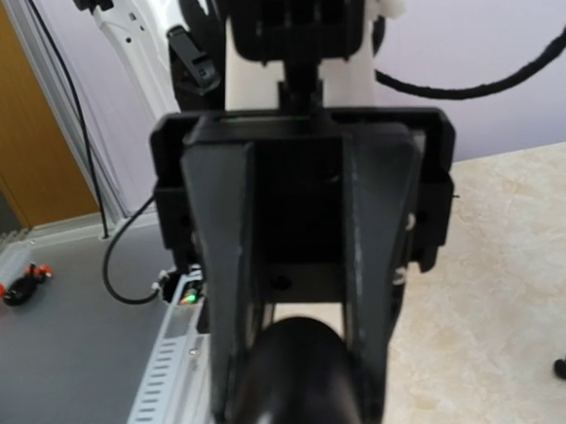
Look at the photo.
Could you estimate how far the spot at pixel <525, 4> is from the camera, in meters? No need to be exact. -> around 0.60 m
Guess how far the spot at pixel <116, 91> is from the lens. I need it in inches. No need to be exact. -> around 28 in
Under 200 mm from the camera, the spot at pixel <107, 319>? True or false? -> false
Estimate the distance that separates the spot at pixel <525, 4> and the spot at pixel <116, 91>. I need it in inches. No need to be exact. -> around 24 in
